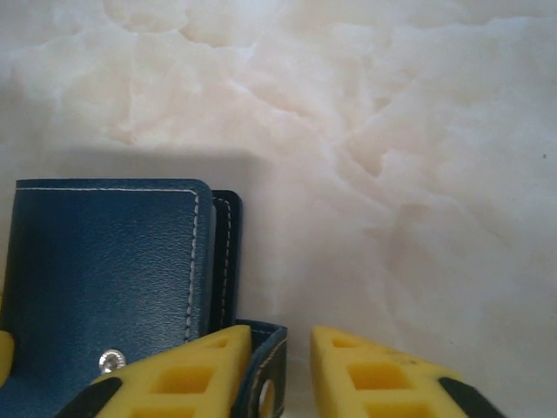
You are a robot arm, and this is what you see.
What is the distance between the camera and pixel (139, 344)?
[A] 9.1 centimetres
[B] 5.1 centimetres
[A] 9.1 centimetres
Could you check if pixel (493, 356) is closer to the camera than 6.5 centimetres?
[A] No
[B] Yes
[A] No
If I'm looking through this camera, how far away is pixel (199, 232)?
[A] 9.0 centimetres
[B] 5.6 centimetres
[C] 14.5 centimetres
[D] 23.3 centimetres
[A] 9.0 centimetres
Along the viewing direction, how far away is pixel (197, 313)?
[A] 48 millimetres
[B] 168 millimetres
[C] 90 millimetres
[C] 90 millimetres
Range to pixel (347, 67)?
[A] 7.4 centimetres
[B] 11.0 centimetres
[B] 11.0 centimetres
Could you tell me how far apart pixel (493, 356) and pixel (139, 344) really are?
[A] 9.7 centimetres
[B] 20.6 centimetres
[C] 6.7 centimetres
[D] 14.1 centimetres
[A] 9.7 centimetres
